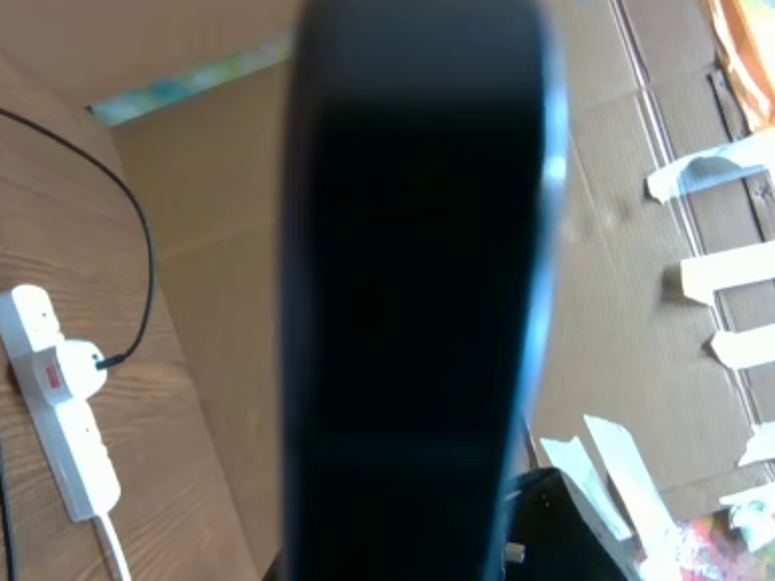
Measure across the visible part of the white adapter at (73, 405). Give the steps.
Real size ~ 20.2 cm
Endpoints: (28, 287), (112, 504)
Apparent size = sqrt((112 - 28)**2 + (504 - 287)**2) = 233 px
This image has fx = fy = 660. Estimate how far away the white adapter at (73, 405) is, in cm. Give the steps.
Distance = focal length * real size / apparent size = 660 * 20.2 / 233 = 57.2 cm
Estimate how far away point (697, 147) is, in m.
0.884
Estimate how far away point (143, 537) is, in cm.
66.7
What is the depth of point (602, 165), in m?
0.897
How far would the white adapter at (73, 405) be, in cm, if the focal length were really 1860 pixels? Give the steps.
Distance = focal length * real size / apparent size = 1860 * 20.2 / 233 = 161.3 cm
